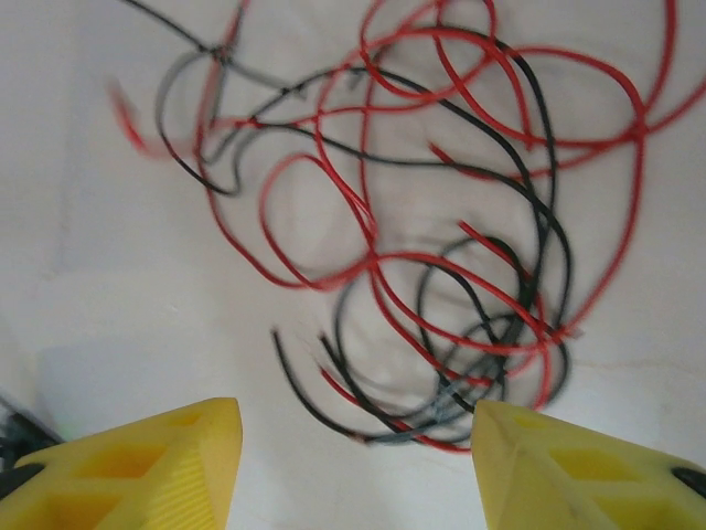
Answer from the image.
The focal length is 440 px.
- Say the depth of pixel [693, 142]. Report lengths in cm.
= 16.7
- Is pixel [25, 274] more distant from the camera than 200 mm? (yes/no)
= yes
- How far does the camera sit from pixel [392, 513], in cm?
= 23.4
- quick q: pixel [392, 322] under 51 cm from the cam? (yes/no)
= yes
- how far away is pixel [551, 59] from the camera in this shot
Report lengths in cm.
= 19.2
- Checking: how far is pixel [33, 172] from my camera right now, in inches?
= 16.6
